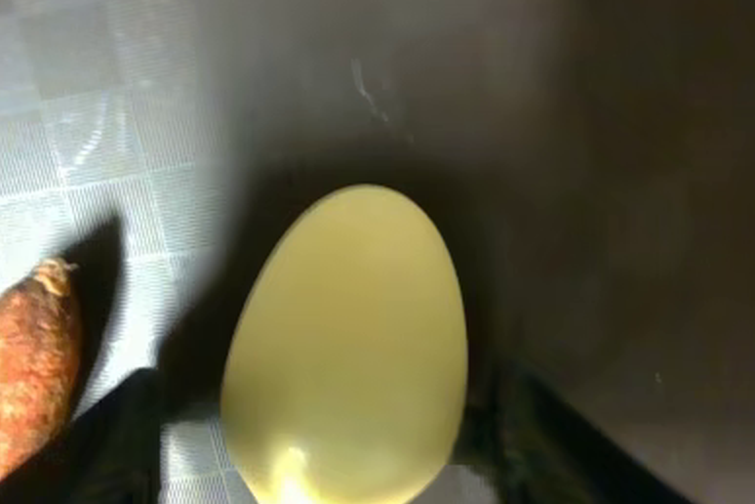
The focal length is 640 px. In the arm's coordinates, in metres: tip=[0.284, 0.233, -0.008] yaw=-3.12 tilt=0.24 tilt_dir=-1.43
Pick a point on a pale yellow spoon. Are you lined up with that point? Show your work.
Pale yellow spoon: pixel (344, 387)
Spot straight below the gripper: (312, 421)
Offset right in the picture ≈ 0.004 m
Offset up in the picture ≈ 0.014 m
Picture right, in the arm's axes = (cos(yaw), sin(yaw)) = (cos(-3.12), sin(-3.12)) = (-1.000, -0.022)
Picture up, in the arm's axes = (-sin(yaw), cos(yaw)) = (0.022, -1.000)
Move = offset right * picture right + offset up * picture up = 0.004 * (-1.000, -0.022) + 0.014 * (0.022, -1.000) = (-0.004, -0.014) m
Target = tip + move = (0.284, 0.233) + (-0.004, -0.014) = (0.280, 0.219) m
Distance to move = sqrt((-0.004)^2 + (-0.014)^2) = 0.015 m
Lined up (within 0.02 m)? 0.015 < 0.02, so yes
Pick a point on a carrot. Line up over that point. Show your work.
Carrot: pixel (0, 399)
Spot straight below the gripper: (312, 421)
Offset right in the picture ≈ -0.039 m
Offset up in the picture ≈ 0.010 m
Picture right, in the arm's axes = (cos(yaw), sin(yaw)) = (cos(-3.12), sin(-3.12)) = (-1.000, -0.022)
Picture up, in the arm's axes = (-sin(yaw), cos(yaw)) = (0.022, -1.000)
Move = offset right * picture right + offset up * picture up = -0.039 * (-1.000, -0.022) + 0.010 * (0.022, -1.000) = (0.039, -0.009) m
Target = tip + move = (0.284, 0.233) + (0.039, -0.009) = (0.323, 0.224) m
Distance to move = sqrt(0.039^2 + (-0.009)^2) = 0.040 m
Lined up to begin with (within 0.02 m)? 0.040 >= 0.02, so no
